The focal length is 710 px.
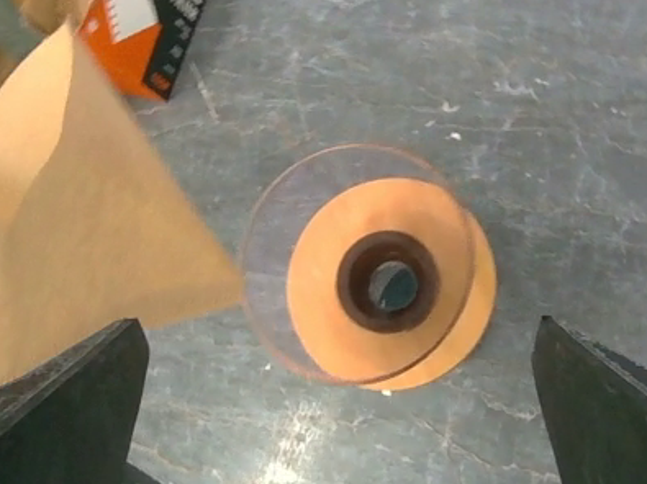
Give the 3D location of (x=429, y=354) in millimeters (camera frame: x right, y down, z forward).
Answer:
(58, 61, 378)

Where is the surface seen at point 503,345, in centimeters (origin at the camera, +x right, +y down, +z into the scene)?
(13.1, 7.6, 50.6)

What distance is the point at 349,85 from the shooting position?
0.590 metres

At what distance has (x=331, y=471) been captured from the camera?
0.530m

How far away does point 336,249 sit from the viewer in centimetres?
41.1

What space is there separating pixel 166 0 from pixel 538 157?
13.32 inches

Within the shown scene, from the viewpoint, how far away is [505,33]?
55.4 centimetres

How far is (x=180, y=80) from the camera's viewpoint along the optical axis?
0.648 meters

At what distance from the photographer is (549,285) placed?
504mm

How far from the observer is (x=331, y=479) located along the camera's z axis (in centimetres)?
52.9

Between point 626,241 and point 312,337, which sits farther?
point 626,241

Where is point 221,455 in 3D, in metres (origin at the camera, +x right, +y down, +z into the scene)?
(-0.080, 0.171, 0.562)

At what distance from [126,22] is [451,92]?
0.873ft

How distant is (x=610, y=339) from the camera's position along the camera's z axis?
48.3 centimetres

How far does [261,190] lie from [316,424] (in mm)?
198

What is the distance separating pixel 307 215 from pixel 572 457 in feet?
1.032

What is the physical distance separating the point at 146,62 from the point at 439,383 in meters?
0.361

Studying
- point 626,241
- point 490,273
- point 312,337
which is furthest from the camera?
point 626,241

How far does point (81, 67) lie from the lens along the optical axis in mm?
208

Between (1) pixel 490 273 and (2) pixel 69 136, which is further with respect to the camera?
(1) pixel 490 273

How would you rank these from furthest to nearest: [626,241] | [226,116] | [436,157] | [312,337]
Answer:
[226,116], [436,157], [626,241], [312,337]

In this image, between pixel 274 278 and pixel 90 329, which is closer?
pixel 90 329

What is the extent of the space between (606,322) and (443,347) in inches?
6.77
